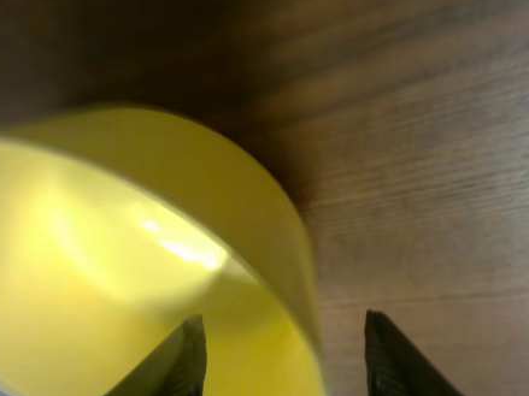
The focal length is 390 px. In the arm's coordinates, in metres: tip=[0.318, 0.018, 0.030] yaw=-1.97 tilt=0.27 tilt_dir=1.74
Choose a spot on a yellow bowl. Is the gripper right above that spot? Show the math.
Yellow bowl: at (95, 224)
Spot straight below the gripper: (301, 242)
Offset right in the image ≈ -0.075 m
Offset up in the image ≈ -0.005 m (measured parallel to the ground, though from here the point appears above the landing spot)
Image right, in the arm's axes = (cos(yaw), sin(yaw)) = (cos(-1.97), sin(-1.97)) = (-0.389, -0.921)
Image up, in the arm's axes = (-sin(yaw), cos(yaw)) = (0.921, -0.389)
Move = offset right * image right + offset up * image up = -0.075 * (-0.389, -0.921) + (-0.005) * (0.921, -0.389) = (0.025, 0.071) m
Goal = tip + move = (0.318, 0.018) + (0.025, 0.071) = (0.343, 0.089) m
Distance to move = sqrt(0.025^2 + 0.071^2) = 0.075 m
Lined up (within 0.02 m)? 0.075 >= 0.02, so no
